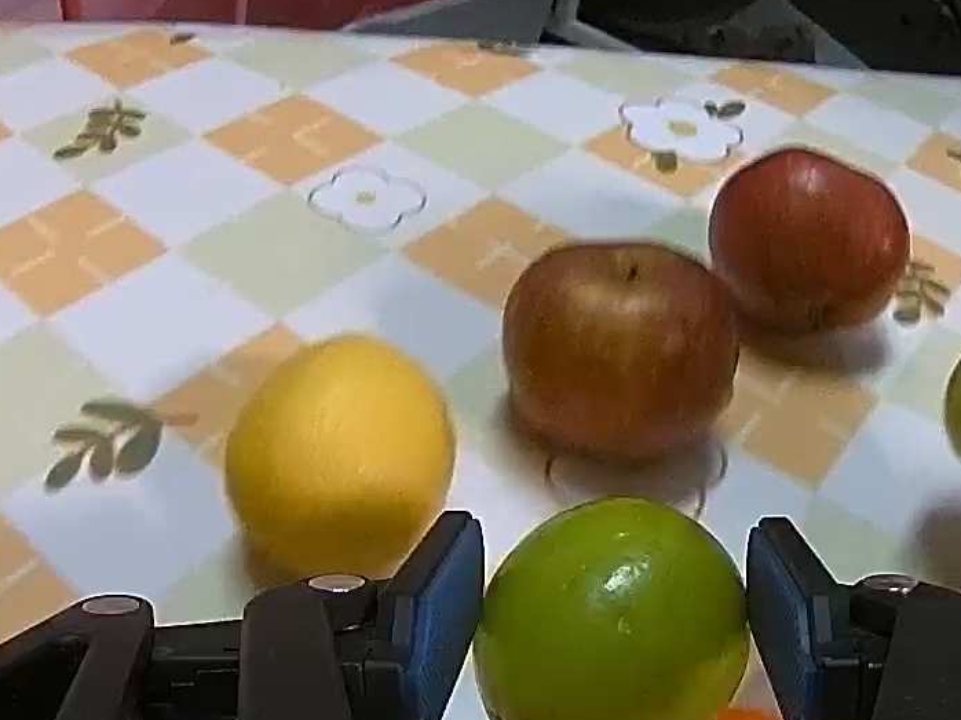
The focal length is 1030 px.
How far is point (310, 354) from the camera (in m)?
0.24
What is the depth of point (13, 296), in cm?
30.5
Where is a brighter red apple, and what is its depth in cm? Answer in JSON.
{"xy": [808, 237], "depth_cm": 33.2}
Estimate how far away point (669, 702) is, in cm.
13.6
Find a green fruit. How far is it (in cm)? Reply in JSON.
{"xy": [610, 635], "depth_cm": 13.5}
